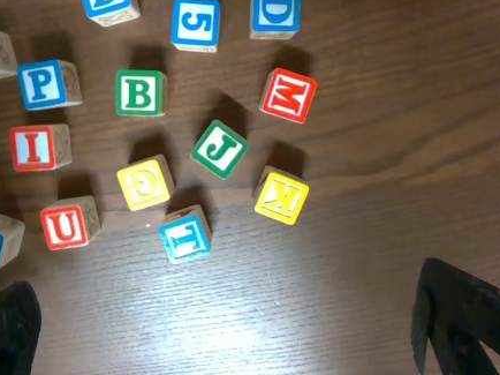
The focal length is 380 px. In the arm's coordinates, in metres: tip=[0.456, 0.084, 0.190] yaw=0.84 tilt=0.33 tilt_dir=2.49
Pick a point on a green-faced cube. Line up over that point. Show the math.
Green-faced cube: pixel (220, 149)
Spot straight below the gripper: (222, 184)
Offset right in the picture ≈ -0.002 m
Offset up in the picture ≈ 0.029 m
Picture right, in the arm's axes = (cos(yaw), sin(yaw)) = (cos(0.84), sin(0.84)) = (0.667, 0.745)
Picture up, in the arm's axes = (-sin(yaw), cos(yaw)) = (-0.745, 0.667)
Move = offset right * picture right + offset up * picture up = -0.002 * (0.667, 0.745) + 0.029 * (-0.745, 0.667) = (-0.023, 0.018) m
Goal = tip + move = (0.456, 0.084) + (-0.023, 0.018) = (0.433, 0.102) m
Distance to move = sqrt((-0.023)^2 + 0.018^2) = 0.029 m
Lined up before the move (within 0.02 m)? 0.029 >= 0.02, so no
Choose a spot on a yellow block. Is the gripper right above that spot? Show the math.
Yellow block: pixel (283, 194)
Spot straight below the gripper: (222, 184)
Offset right in the picture ≈ 0.042 m
Offset up in the picture ≈ -0.001 m
Picture right, in the arm's axes = (cos(yaw), sin(yaw)) = (cos(0.84), sin(0.84)) = (0.667, 0.745)
Picture up, in the arm's axes = (-sin(yaw), cos(yaw)) = (-0.745, 0.667)
Move = offset right * picture right + offset up * picture up = 0.042 * (0.667, 0.745) + (-0.001) * (-0.745, 0.667) = (0.029, 0.031) m
Goal = tip + move = (0.456, 0.084) + (0.029, 0.031) = (0.485, 0.115) m
Distance to move = sqrt(0.029^2 + 0.031^2) = 0.042 m
Lined up (within 0.02 m)? 0.042 >= 0.02, so no
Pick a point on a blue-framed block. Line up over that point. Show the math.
Blue-framed block: pixel (191, 220)
Spot straight below the gripper: (222, 184)
Offset right in the picture ≈ -0.022 m
Offset up in the picture ≈ -0.021 m
Picture right, in the arm's axes = (cos(yaw), sin(yaw)) = (cos(0.84), sin(0.84)) = (0.667, 0.745)
Picture up, in the arm's axes = (-sin(yaw), cos(yaw)) = (-0.745, 0.667)
Move = offset right * picture right + offset up * picture up = -0.022 * (0.667, 0.745) + (-0.021) * (-0.745, 0.667) = (0.001, -0.030) m
Goal = tip + move = (0.456, 0.084) + (0.001, -0.030) = (0.457, 0.054) m
Distance to move = sqrt(0.001^2 + (-0.030)^2) = 0.030 m
Lined up before the move (within 0.02 m)? 0.030 >= 0.02, so no
